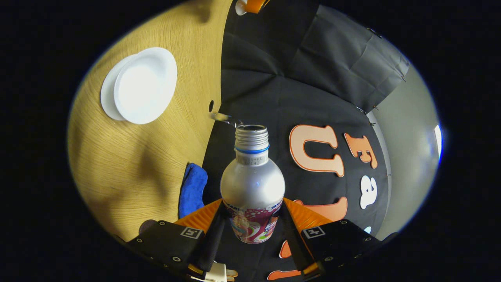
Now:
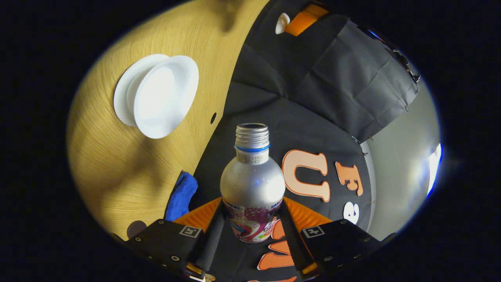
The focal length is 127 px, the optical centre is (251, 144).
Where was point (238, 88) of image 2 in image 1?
[231, 74]
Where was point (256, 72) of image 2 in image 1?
[245, 56]
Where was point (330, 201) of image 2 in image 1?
[345, 175]
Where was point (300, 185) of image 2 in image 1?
[311, 160]
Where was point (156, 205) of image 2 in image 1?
[167, 201]
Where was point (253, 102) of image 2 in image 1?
[249, 85]
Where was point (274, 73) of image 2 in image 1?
[263, 54]
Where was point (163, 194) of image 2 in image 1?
[172, 188]
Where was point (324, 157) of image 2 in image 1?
[332, 129]
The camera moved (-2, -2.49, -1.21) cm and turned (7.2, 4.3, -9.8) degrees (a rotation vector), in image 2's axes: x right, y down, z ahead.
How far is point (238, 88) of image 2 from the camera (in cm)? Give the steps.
In image 1: (231, 74)
Lens distortion: too large to triangulate
Depth by eye ≈ 84.5 cm
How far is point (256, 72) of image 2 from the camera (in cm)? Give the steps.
In image 1: (245, 56)
Lens distortion: too large to triangulate
Depth by eye ≈ 73.9 cm
